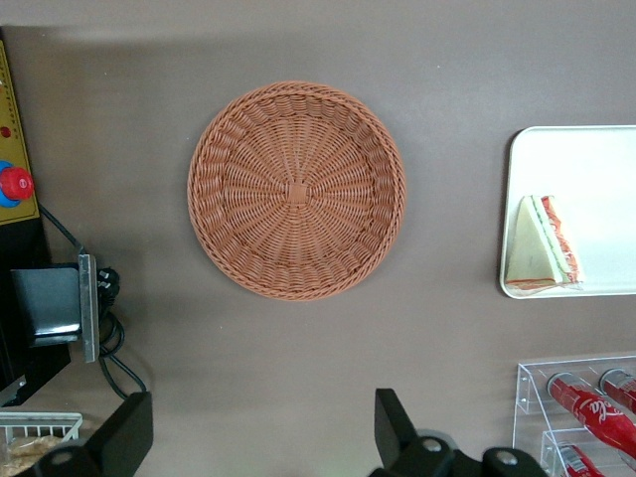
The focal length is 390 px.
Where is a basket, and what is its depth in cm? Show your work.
Position in the image: (296, 189)
Endpoints: (296, 81), (296, 299)
Size in pixels = 299 - 81 = 218 px
True size ≈ 29.4 cm
Depth = focal length × true size / size in pixels = 390 × 29.4 / 218 = 52.6 cm
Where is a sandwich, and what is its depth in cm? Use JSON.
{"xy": [544, 262], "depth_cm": 53.5}
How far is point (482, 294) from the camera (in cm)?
61.9
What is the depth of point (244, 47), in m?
0.53
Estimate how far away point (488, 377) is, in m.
0.65
